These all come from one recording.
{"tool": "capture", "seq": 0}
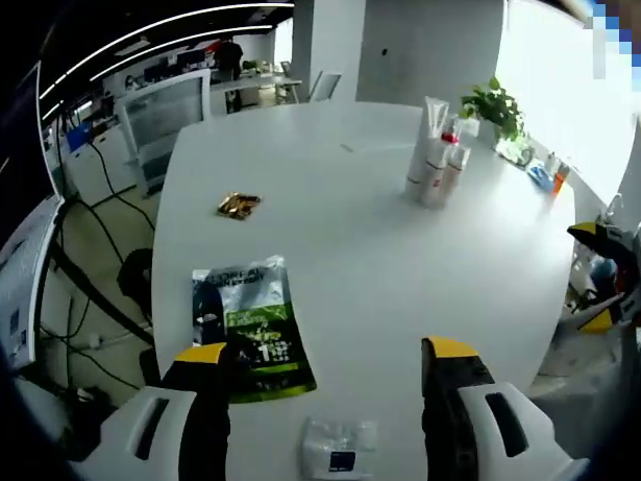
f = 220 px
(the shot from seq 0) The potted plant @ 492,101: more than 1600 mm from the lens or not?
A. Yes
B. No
B

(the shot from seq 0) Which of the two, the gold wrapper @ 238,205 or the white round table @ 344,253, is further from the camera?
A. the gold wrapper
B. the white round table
A

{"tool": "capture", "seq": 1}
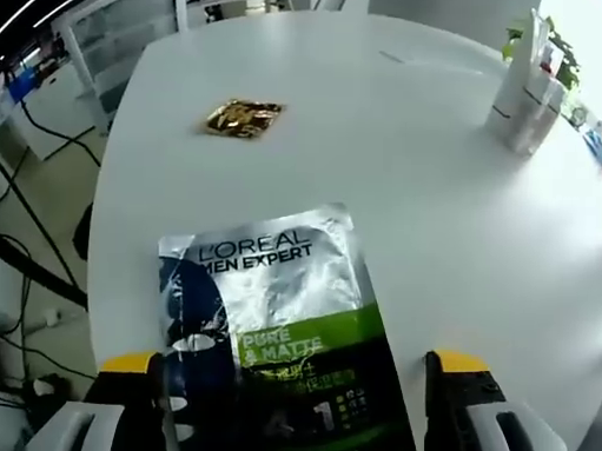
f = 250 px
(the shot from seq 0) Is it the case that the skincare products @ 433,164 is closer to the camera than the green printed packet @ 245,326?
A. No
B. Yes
A

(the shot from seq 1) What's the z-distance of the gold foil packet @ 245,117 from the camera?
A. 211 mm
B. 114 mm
A

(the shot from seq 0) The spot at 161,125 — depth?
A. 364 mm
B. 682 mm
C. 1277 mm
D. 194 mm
B

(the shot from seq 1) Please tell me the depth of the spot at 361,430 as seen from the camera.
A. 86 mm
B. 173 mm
A

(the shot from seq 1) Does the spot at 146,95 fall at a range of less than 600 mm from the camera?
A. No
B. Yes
B

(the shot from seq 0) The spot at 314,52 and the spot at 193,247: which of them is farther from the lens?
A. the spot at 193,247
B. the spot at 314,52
B

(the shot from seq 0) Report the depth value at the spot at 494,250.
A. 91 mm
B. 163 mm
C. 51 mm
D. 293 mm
D

